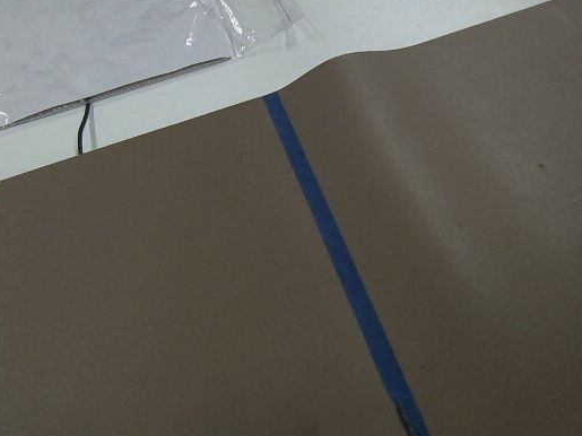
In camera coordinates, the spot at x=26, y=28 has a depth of 56.4 cm.
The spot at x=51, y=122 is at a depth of 49.4 cm.
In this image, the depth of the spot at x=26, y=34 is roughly 56.0 cm.
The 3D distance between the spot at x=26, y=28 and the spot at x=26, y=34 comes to 0.9 cm.
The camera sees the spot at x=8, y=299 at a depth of 28.3 cm.
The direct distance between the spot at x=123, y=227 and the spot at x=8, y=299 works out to 6.9 cm.
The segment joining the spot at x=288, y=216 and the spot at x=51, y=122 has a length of 31.5 cm.
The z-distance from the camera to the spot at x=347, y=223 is 28.0 cm.
